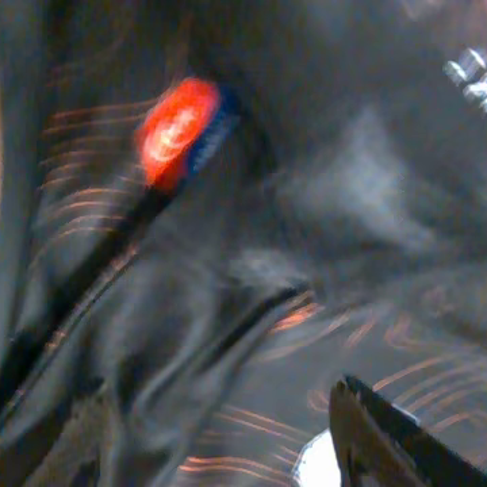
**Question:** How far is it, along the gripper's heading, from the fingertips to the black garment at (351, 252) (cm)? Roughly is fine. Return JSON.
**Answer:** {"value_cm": 11}

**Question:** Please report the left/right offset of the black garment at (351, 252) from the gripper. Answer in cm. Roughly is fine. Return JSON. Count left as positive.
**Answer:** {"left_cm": -6}

